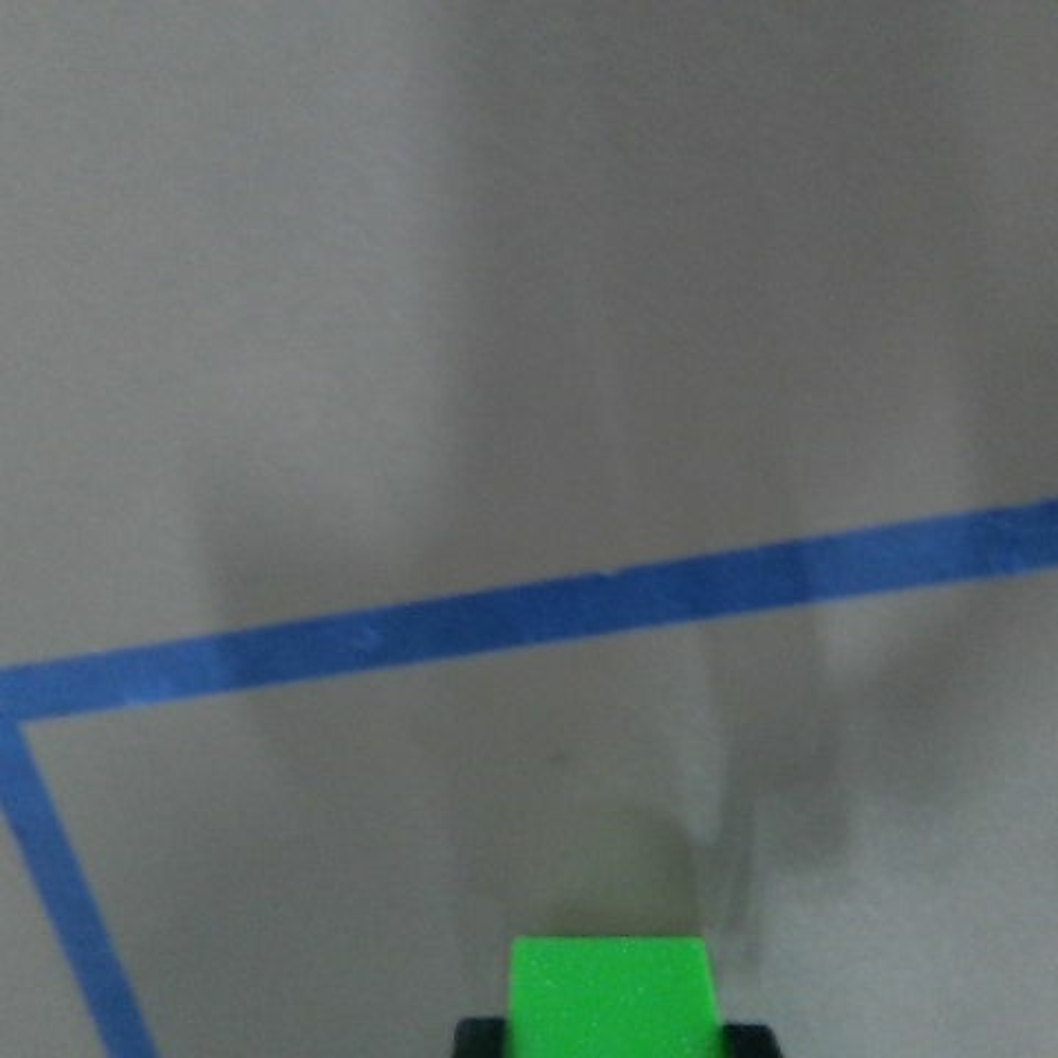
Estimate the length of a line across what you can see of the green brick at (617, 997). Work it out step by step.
Physical span ≈ 3.1 cm
Edges: (510, 997), (715, 997)
Apparent span = 715 - 510 = 205 px
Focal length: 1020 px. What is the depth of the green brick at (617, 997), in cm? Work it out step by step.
Distance = focal length · physical span / apparent span = 1020 · 3.1 / 205 = 15.4 cm
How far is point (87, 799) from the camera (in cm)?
17.7
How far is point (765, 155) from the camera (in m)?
0.134
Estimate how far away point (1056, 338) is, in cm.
13.7
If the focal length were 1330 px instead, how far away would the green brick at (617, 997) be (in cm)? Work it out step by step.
Distance = focal length · physical span / apparent span = 1330 · 3.1 / 205 = 20.1 cm
